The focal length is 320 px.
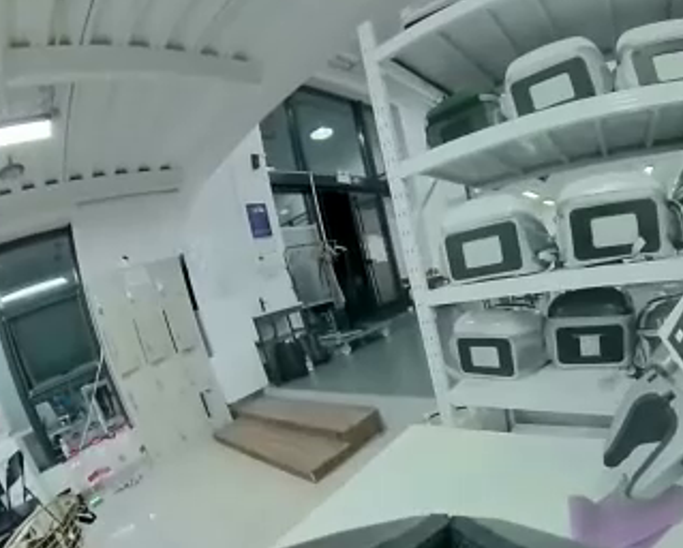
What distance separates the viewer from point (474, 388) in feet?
3.252

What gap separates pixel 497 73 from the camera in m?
1.192

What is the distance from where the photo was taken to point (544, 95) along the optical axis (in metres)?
0.771

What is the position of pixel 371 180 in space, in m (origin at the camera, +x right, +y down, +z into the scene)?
(0.528, -1.807, 6.492)

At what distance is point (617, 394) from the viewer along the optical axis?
636 mm

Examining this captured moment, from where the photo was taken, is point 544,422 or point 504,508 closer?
point 504,508

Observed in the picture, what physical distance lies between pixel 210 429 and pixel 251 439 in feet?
2.664

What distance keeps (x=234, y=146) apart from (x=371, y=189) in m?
3.623

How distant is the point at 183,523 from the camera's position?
5.700 ft

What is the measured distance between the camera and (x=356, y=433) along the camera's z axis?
2058mm

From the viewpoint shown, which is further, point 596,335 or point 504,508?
point 596,335

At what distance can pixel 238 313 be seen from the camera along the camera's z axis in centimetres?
363.8

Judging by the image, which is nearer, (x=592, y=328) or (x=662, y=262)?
(x=662, y=262)

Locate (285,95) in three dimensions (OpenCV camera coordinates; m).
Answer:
(-0.454, -1.322, 2.482)

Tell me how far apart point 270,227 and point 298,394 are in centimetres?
236.7

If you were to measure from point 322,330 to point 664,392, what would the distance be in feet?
15.471

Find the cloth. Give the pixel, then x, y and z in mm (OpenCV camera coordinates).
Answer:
[632,523], at (315, 271, 191)

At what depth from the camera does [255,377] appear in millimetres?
3535
